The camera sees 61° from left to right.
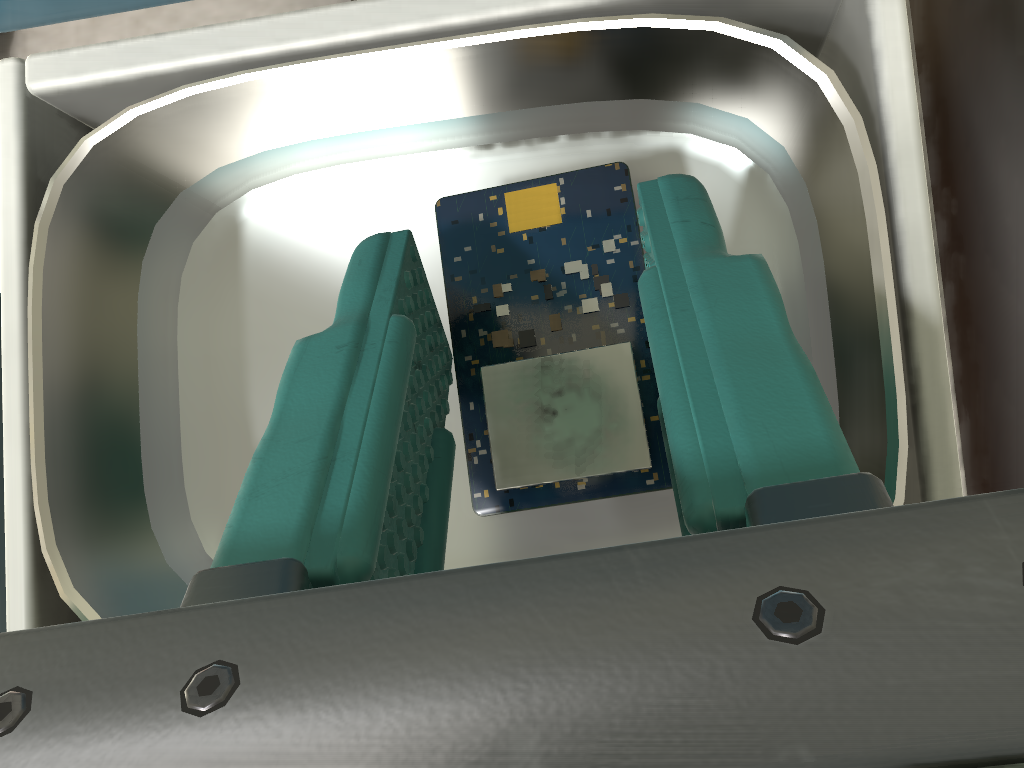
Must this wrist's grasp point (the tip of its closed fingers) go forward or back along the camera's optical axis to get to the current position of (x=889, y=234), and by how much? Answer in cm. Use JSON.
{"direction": "back", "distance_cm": 1.8}

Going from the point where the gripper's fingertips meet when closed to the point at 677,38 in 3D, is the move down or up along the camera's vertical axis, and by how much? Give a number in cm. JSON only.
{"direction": "up", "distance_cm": 3.7}

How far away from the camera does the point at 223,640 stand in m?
0.070

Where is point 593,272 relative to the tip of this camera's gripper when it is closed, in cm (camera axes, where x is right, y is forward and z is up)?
(1.0, 0.7, 0.1)

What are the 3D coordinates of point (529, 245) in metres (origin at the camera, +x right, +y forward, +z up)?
(0.003, 0.163, 0.026)

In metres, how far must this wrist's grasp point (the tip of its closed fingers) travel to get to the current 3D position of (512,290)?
0.011

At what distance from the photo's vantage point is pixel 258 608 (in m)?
0.071

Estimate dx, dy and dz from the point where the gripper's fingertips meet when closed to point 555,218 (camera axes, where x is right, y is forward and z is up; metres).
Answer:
(0.004, 0.011, 0.012)

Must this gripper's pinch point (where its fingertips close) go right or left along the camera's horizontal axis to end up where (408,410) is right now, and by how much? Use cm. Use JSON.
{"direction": "left", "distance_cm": 2.0}

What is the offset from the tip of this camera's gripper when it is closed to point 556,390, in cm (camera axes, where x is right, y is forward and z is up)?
(0.3, 0.3, -2.0)

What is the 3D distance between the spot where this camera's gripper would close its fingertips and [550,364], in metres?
0.016

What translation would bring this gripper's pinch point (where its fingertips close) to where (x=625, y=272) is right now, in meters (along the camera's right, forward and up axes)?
(0.016, 0.007, 0.001)

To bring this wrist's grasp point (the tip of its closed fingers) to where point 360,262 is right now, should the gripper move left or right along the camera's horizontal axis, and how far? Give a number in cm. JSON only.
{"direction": "left", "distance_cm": 2.9}

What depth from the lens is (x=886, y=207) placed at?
0.134 meters

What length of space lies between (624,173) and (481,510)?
0.223 feet

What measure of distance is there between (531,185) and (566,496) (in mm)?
59

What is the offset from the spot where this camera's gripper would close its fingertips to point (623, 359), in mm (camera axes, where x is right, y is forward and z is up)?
(15, 2, -15)

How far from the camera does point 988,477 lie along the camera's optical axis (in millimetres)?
308

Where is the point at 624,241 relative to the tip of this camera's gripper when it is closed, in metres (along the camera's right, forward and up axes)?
(0.016, 0.008, 0.007)

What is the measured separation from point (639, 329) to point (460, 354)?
0.110 feet
